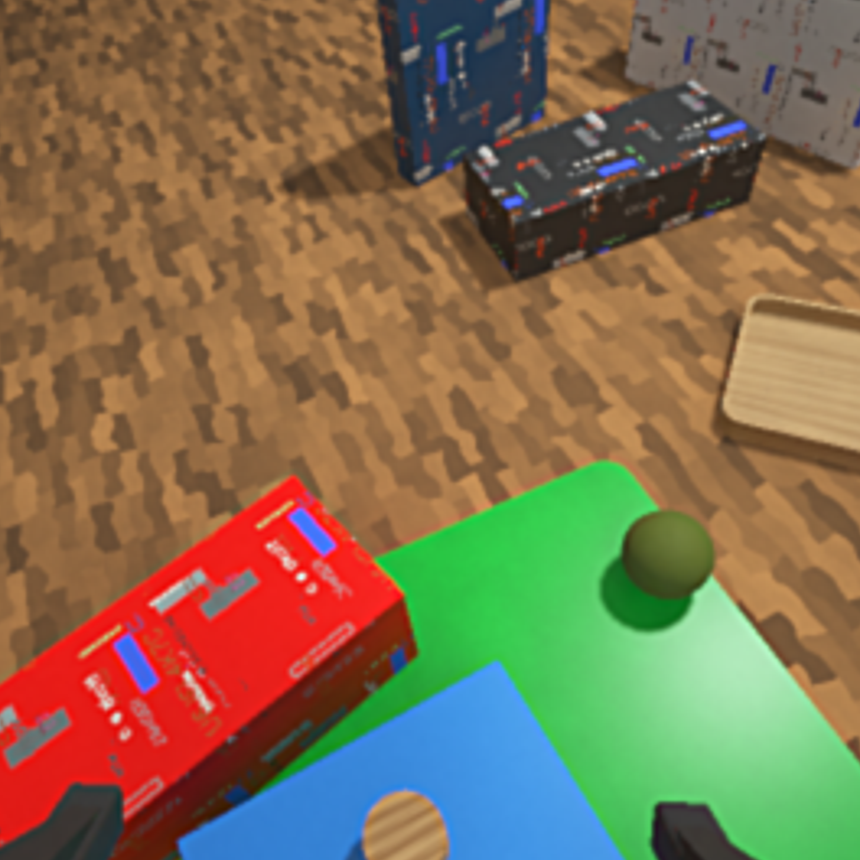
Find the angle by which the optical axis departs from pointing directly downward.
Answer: About 38 deg.
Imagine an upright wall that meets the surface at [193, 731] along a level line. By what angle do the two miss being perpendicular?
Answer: About 0 deg.
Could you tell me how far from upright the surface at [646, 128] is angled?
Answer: About 90 deg.
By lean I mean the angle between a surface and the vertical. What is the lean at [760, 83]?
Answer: About 0 deg.
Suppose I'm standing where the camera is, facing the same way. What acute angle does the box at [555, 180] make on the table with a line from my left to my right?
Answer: About 22 deg.
